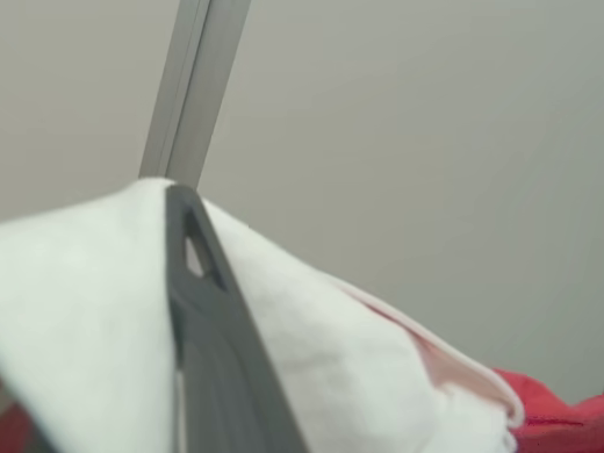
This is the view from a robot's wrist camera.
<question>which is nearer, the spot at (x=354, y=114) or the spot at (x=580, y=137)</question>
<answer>the spot at (x=354, y=114)</answer>
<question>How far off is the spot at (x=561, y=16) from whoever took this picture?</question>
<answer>around 27.7 in</answer>
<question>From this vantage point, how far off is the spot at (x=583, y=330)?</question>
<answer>around 39.9 in</answer>
